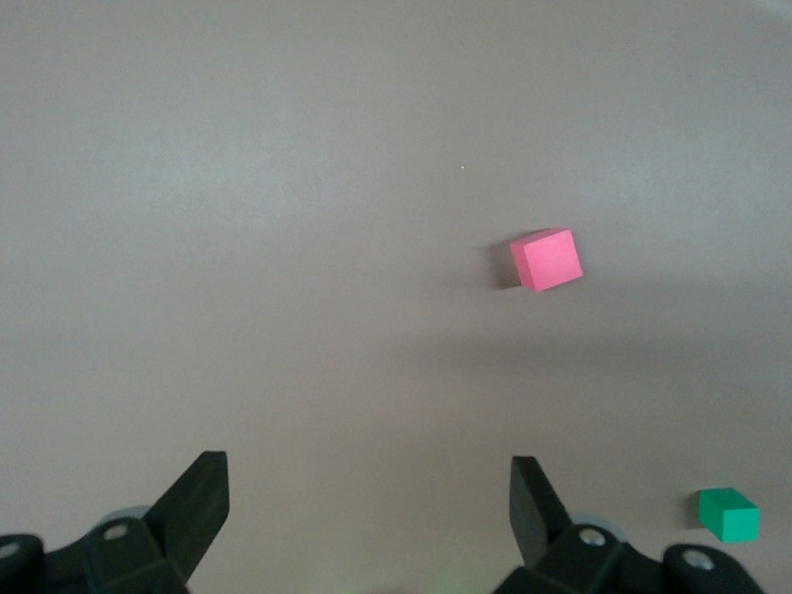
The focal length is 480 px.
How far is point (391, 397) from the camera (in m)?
0.654
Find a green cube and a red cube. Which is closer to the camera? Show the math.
Green cube: pixel (728, 514), depth ~ 64.3 cm
Red cube: pixel (546, 260), depth ~ 56.8 cm
Depths: 56.8 < 64.3
Closer: red cube
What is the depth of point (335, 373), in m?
0.646
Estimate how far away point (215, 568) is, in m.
0.690
